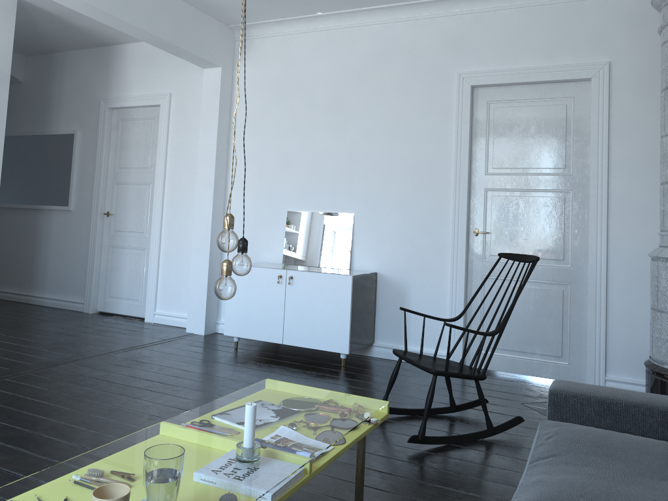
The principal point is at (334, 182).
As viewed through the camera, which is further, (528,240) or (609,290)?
(528,240)

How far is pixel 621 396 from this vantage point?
7.67 feet

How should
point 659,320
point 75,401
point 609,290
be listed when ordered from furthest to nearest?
1. point 609,290
2. point 659,320
3. point 75,401

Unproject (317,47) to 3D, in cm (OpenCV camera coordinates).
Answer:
(-16, -129, 553)

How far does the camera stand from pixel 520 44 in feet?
15.4

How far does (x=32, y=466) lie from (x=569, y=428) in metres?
2.28

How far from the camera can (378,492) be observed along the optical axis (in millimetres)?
2449

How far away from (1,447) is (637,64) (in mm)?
4688

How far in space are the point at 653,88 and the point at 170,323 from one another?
4919 mm

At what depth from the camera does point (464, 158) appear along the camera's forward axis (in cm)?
479

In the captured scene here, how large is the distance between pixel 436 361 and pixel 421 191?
1895mm

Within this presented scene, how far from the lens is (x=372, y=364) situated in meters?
4.73

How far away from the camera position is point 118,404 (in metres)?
3.41

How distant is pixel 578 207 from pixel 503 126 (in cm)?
87

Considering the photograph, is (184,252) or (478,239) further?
(184,252)

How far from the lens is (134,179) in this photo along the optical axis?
255 inches

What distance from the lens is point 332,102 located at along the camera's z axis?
213 inches

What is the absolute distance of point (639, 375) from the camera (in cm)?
413

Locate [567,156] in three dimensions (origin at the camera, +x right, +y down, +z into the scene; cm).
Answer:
(184, -20, 453)

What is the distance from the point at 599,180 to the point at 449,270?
4.46 ft

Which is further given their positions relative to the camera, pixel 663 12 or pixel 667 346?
pixel 663 12

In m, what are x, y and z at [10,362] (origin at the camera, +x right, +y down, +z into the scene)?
(-2.39, 1.33, 4.24)

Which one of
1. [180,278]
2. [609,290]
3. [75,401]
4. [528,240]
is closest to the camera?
[75,401]
